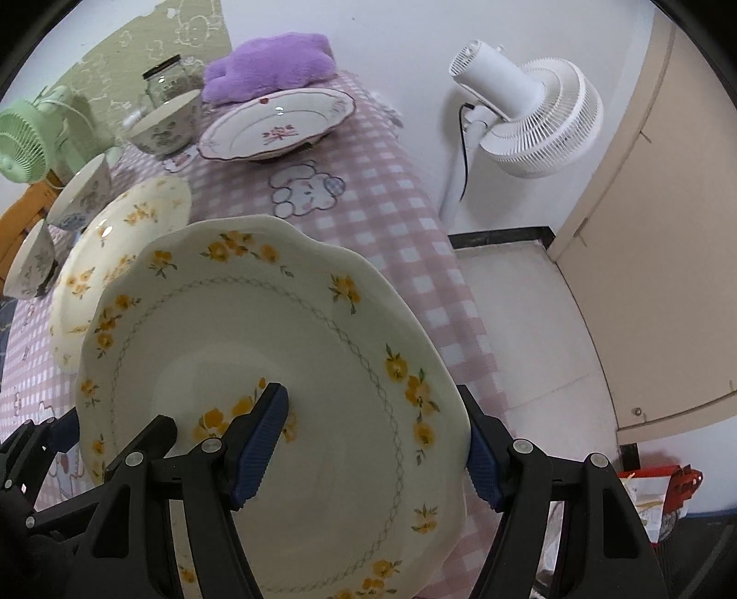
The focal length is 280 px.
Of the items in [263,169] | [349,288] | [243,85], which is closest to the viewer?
[349,288]

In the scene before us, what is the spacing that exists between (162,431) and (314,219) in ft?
0.561

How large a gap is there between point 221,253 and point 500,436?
12.7 centimetres

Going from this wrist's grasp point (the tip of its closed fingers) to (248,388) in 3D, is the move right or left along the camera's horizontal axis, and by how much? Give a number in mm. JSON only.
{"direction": "left", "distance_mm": 54}

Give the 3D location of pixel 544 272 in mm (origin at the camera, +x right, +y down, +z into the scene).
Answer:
(740, -183, 1007)

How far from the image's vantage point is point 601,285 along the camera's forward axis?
768mm

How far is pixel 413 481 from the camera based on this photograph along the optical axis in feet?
0.303

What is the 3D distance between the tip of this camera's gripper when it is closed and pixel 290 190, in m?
0.180

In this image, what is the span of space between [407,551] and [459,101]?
73.3 centimetres

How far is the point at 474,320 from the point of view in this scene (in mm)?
161

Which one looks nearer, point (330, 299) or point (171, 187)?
point (330, 299)

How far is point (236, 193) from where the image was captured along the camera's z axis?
22.1 centimetres

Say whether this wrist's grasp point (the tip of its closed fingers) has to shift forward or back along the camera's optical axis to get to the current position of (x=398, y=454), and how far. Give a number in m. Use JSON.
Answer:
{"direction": "back", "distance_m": 0.029}

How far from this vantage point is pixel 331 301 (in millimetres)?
107

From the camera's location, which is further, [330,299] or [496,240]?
[496,240]

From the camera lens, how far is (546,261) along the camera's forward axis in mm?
1028

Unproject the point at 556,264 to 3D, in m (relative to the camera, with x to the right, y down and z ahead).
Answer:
(0.825, -0.223, 1.022)

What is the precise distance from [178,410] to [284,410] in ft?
0.209

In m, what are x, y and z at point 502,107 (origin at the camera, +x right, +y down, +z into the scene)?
(0.231, -0.353, 0.343)

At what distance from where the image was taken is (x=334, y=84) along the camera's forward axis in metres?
0.337

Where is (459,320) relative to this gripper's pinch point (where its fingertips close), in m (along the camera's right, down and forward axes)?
(0.054, -0.034, 0.032)

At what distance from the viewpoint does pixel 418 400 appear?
0.094 m

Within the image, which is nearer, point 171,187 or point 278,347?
point 278,347

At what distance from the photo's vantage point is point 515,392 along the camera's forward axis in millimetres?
832

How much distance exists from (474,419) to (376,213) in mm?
161

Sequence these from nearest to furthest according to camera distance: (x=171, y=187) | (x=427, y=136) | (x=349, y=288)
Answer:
(x=349, y=288) < (x=171, y=187) < (x=427, y=136)

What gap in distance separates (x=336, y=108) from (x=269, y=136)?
7.9 cm
